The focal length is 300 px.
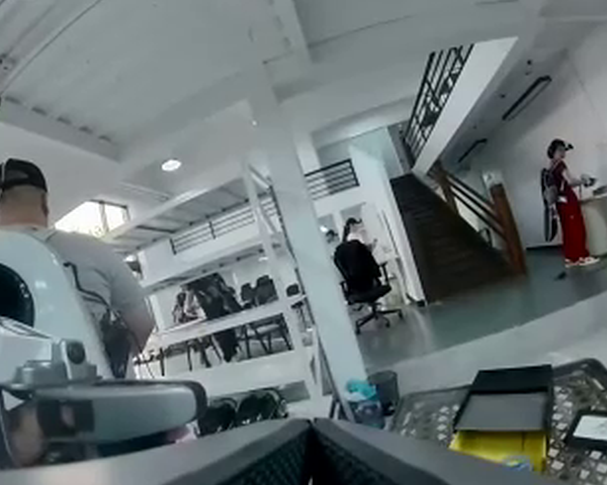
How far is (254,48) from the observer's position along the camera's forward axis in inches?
80.28

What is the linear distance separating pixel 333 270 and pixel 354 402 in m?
0.915

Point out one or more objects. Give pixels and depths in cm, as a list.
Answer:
- box (499, 446): 44.6 cm

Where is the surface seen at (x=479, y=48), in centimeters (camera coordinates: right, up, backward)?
(181.8, 211.0, -262.6)

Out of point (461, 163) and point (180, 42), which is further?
point (461, 163)

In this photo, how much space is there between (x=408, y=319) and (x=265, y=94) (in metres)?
2.647

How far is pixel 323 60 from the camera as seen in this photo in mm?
2179

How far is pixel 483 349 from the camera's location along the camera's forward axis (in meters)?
1.890

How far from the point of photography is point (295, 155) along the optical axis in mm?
2151

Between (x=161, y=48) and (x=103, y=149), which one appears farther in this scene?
(x=103, y=149)

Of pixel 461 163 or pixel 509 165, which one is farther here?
pixel 461 163

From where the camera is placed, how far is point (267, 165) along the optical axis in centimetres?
218.7

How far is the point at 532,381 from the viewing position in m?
0.528

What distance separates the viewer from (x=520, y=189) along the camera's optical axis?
4.153 meters

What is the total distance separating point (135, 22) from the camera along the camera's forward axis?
4.718 feet

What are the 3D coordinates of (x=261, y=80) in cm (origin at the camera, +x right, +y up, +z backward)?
(-33.2, 127.6, -222.9)

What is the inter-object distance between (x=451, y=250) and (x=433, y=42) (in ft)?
8.677

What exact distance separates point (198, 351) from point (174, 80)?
3278mm
